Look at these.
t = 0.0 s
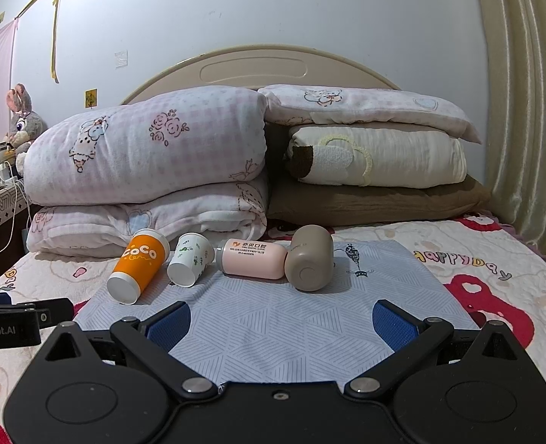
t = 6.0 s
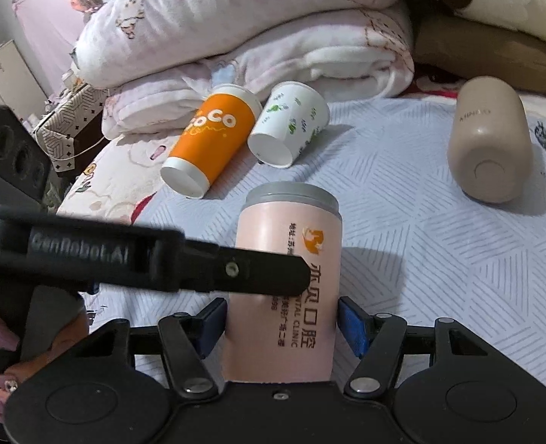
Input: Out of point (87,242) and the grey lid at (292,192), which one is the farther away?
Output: The grey lid at (292,192)
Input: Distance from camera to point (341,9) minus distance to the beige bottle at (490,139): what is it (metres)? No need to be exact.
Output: 0.15 m
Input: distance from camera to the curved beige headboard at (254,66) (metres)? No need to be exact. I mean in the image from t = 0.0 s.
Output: 0.94 m
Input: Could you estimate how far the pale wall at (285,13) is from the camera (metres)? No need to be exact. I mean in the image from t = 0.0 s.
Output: 0.92 m
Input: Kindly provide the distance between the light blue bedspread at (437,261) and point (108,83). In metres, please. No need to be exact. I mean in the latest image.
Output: 0.62 m
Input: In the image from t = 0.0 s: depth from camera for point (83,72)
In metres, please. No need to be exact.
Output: 1.00 m
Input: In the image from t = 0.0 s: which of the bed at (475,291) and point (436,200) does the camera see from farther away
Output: Point (436,200)
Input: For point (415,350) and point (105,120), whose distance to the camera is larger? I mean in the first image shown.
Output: Point (105,120)
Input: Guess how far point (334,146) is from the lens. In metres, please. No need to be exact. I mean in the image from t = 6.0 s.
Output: 0.29 m
